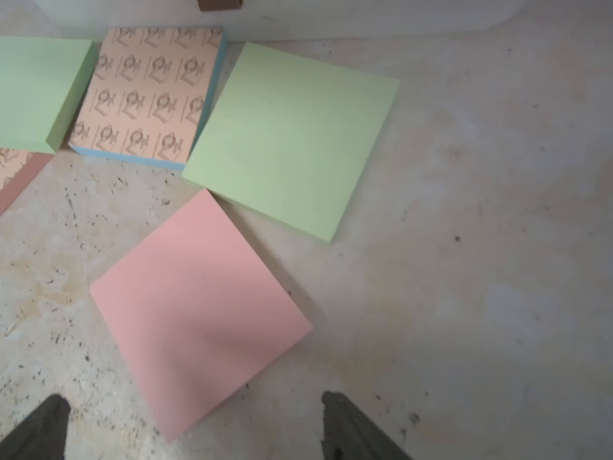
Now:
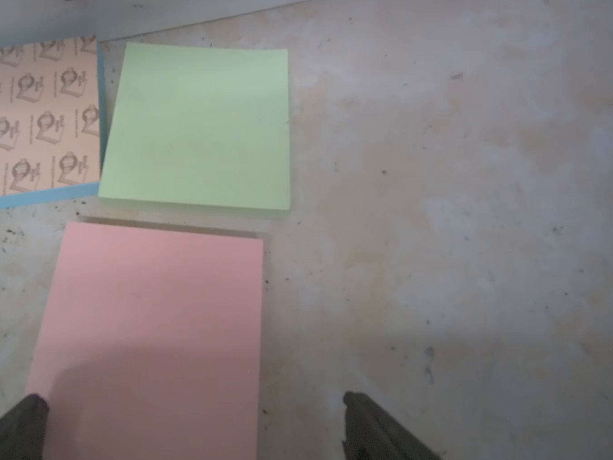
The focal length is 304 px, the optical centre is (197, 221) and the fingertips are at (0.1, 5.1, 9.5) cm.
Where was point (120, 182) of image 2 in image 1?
[200, 170]
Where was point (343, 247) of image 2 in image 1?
[373, 293]
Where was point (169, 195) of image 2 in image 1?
[232, 193]
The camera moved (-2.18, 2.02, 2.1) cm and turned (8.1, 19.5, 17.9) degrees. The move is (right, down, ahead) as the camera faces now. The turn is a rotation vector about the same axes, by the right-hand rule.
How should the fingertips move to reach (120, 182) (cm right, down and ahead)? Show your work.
Match in image 1: (200, 170)
Lens distortion: small
Corrected for the turn = (200, 170) rotated by (-8.1, -19.5, -17.9) degrees = (85, 230)
Disparity in y = 230 - 182 = 48 px
Pixels from centre = 230 - 221 = 9 px
Depth = (focal length × move down - pixels from centre × move ahead) / disparity = (304 × 2.02 - 9 × 2.1) / 48 = (614.08 - 18.9) / 48 = 595.18 / 48 = 12.4 cm
Right of the camera = (x - centre x) × depth / focal length = (120 - 197) × 12.4 / 304 = -3.1 cm
Down from the camera = (y - centre y) × depth / focal length = (182 - 221) × 12.4 / 304 = -1.6 cm
From the fingertips = (right, down, depth) - fingertips = (-3.1, -1.6, 12.4) - (0.1, 5.1, 9.5) = (-3.2, -6.7, 2.9) cm
Between the fingers? no
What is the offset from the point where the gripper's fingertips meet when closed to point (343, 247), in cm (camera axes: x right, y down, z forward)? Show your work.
Match in image 1: (373, 293)
Lens distortion: small
Corrected for the turn = (373, 293) rotated by (-8.1, -19.5, -17.9) degrees = (276, 289)
Disparity in x = 276 - 343 = -67 px
Pixels from centre = 276 - 197 = 79 px
Depth = (focal length × move right - pixels from centre × move ahead) / disparity = (304 × (-2.18) - 79 × 2.1) / (-67) = (-662.72 - 165.9) / (-67) = -828.62 / (-67) = 12.4 cm
Right of the camera = (x - centre x) × depth / focal length = (343 - 197) × 12.4 / 304 = 6.0 cm
Down from the camera = (y - centre y) × depth / focal length = (247 - 221) × 12.4 / 304 = 1.1 cm
From the fingertips = (right, down, depth) - fingertips = (6.0, 1.1, 12.4) - (0.1, 5.1, 9.5) = (5.9, -4.0, 2.9) cm
Between the fingers? no
